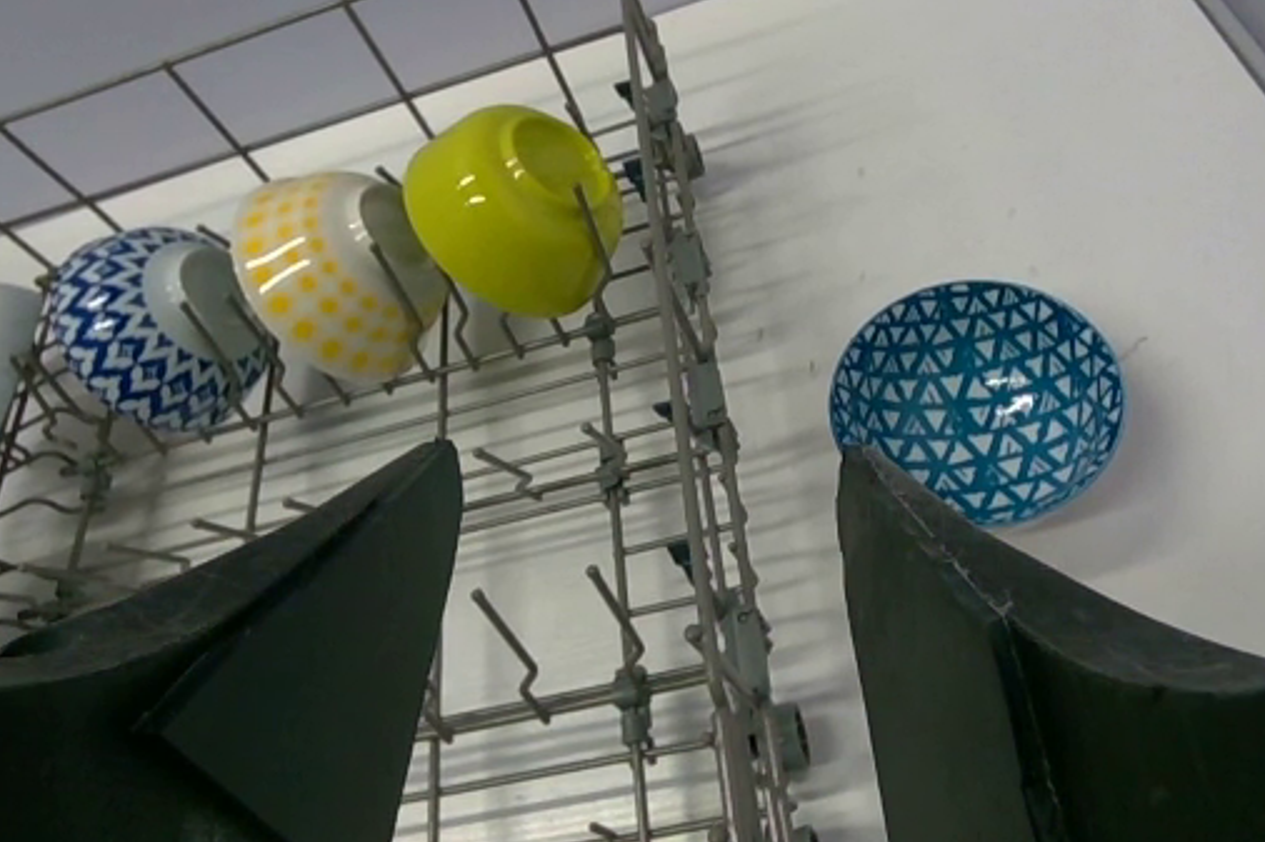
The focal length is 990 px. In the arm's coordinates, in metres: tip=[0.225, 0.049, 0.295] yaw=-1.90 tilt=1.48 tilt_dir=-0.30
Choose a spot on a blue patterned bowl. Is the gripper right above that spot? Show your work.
Blue patterned bowl: at (978, 398)
Where the gripper would land: (882, 799)
Offset right in the picture ≈ 0.063 m
Offset up in the picture ≈ 0.167 m
Picture right, in the arm's axes = (cos(yaw), sin(yaw)) = (cos(-1.90), sin(-1.90)) = (-0.323, -0.946)
Picture up, in the arm's axes = (-sin(yaw), cos(yaw)) = (0.946, -0.323)
Move = offset right × picture right + offset up × picture up = 0.063 × (-0.323, -0.946) + 0.167 × (0.946, -0.323) = (0.138, -0.114) m
New position = tip + move = (0.225, 0.049) + (0.138, -0.114) = (0.363, -0.065) m
Distance to move = √(0.138² + (-0.114)²) = 0.179 m
Lined up (within 0.02 m)? 0.179 ≥ 0.02, so no
